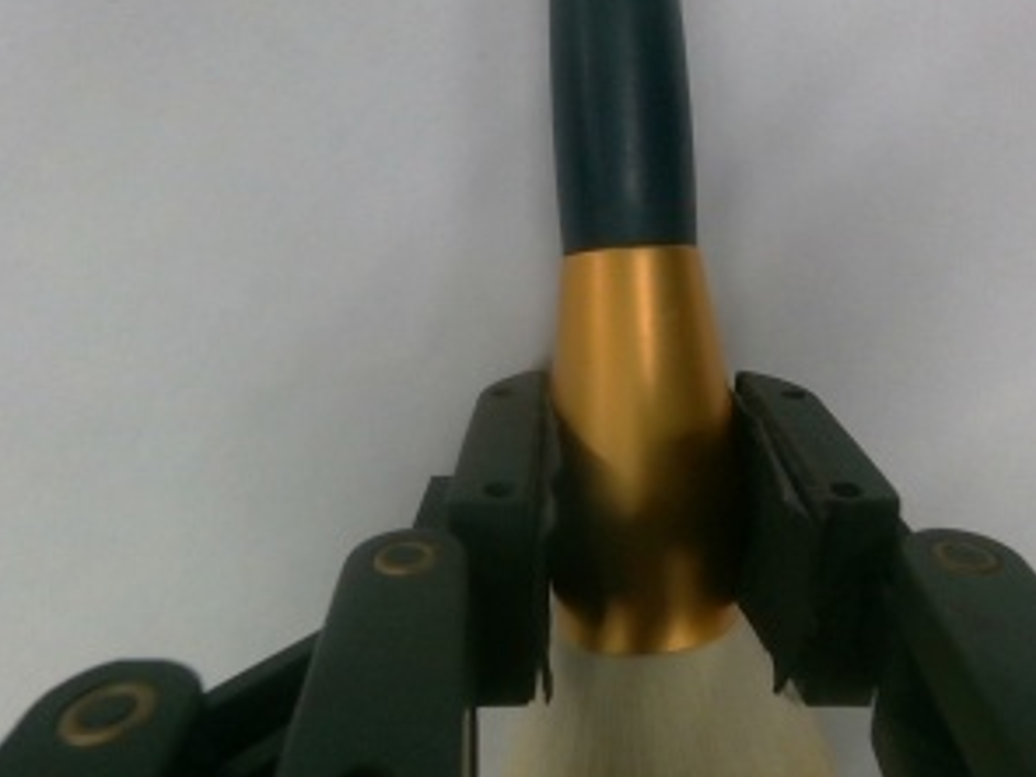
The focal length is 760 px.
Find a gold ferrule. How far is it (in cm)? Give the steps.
Location: (645, 533)
Edge pixels: (645, 246), (645, 652)
Size in the image = 652 - 246 = 406 px
True size ≈ 4.3 cm
Depth = focal length * true size / size in the image = 760 * 4.3 / 406 = 8.0 cm
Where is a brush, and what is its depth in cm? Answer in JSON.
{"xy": [628, 369], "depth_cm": 7.7}
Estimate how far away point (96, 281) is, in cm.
10.6
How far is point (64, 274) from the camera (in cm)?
10.6
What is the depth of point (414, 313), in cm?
11.0
